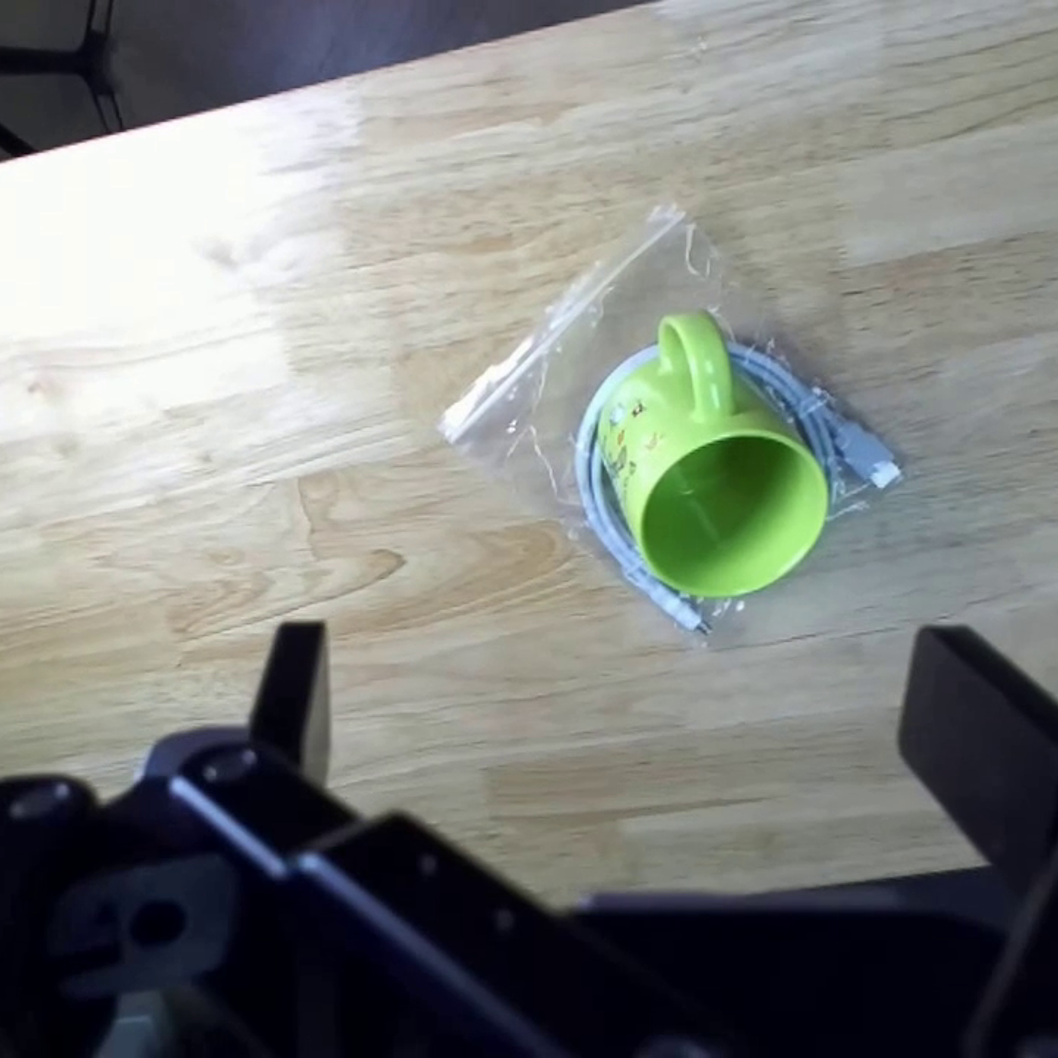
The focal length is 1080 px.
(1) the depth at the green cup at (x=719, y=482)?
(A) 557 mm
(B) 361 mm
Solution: A
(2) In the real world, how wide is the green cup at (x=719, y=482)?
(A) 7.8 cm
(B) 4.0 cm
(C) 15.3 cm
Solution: A
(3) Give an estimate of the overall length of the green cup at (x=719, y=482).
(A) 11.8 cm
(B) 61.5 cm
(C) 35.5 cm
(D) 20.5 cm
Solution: A
